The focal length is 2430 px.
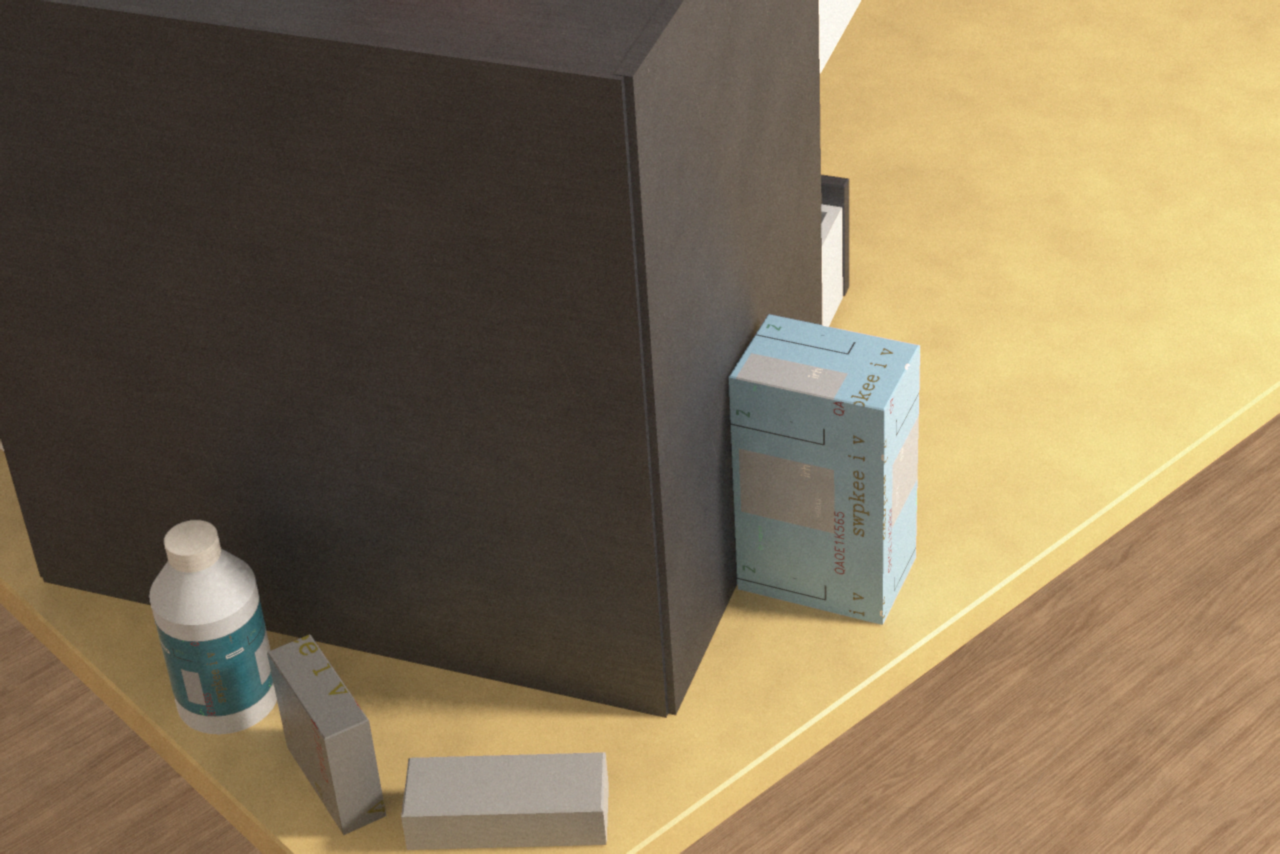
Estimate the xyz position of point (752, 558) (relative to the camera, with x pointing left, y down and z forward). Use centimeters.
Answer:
(-6.9, 8.1, 148.7)

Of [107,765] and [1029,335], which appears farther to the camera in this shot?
[107,765]

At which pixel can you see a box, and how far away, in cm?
[825,466], 141.6 cm

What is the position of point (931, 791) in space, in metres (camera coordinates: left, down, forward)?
(-0.290, 0.363, 2.420)

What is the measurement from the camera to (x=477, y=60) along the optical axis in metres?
1.176

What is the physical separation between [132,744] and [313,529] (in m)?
1.184

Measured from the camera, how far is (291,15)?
1220 mm

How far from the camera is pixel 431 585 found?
1426 millimetres

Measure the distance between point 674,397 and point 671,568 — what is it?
109 millimetres

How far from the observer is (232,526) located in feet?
4.770

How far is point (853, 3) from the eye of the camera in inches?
63.23

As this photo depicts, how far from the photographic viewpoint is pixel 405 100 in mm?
1206

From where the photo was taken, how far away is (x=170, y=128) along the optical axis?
1.272 metres

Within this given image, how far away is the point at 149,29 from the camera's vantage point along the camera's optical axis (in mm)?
1234

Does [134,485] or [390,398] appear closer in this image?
[390,398]

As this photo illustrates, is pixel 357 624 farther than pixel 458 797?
Yes

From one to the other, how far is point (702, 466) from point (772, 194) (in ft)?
0.560

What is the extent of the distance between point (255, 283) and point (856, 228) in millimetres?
614

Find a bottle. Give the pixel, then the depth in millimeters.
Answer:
(212, 633), 1387 millimeters
